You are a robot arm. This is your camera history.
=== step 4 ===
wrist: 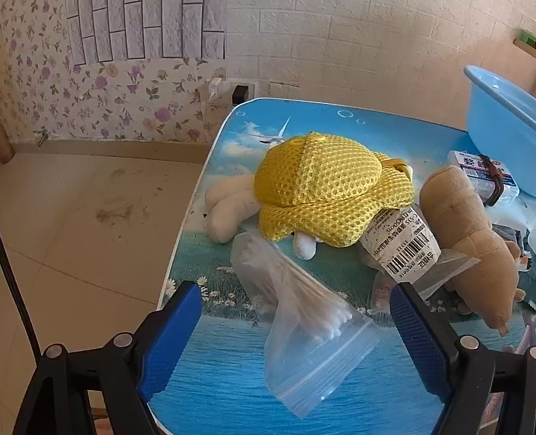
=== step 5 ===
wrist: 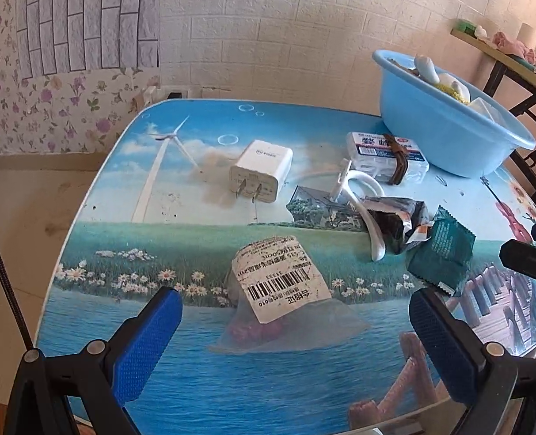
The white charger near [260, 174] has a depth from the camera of 0.20 m.
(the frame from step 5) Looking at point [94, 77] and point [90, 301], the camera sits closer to point [90, 301].
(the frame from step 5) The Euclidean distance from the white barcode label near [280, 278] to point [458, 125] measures 0.24 m.
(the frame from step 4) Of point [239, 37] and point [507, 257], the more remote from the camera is point [239, 37].
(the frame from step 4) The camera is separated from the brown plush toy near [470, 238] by 0.13 m.
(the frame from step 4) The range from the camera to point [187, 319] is 0.10 m.
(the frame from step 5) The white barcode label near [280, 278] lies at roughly 0.12 m from the camera.
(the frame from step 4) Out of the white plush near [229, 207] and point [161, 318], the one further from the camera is the white plush near [229, 207].
